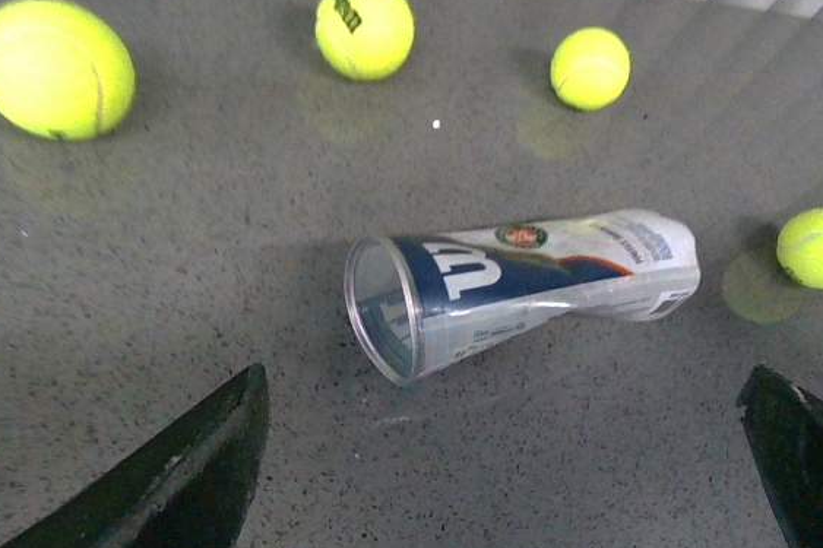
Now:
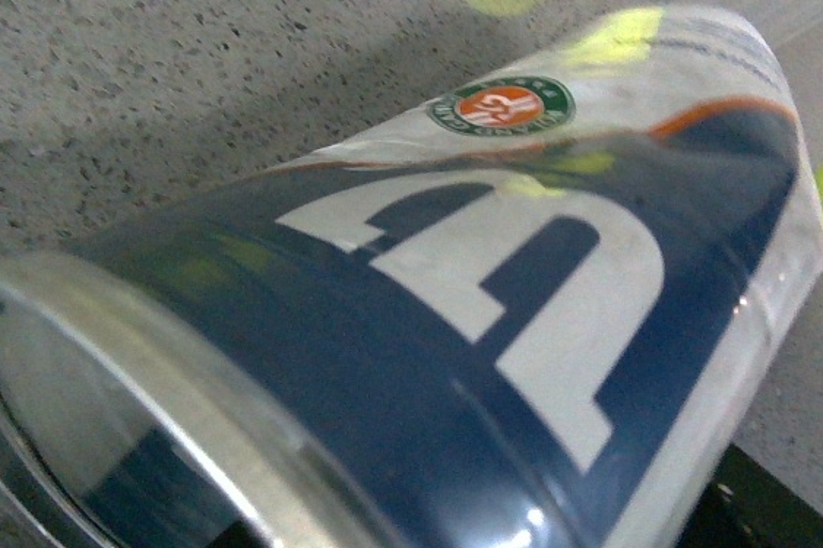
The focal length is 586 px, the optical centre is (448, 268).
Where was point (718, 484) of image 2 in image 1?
on the gripper
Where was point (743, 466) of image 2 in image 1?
on the gripper
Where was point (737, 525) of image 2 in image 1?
on the gripper
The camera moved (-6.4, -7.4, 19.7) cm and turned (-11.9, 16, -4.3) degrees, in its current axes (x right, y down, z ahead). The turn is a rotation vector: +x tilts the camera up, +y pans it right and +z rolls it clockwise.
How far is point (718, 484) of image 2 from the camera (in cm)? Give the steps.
In image 1: it moves with the camera, so can't triangulate
Depth by eye ≈ 7.1 cm
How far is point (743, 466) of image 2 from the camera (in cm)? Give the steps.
In image 1: it moves with the camera, so can't triangulate
Depth by eye ≈ 7.5 cm
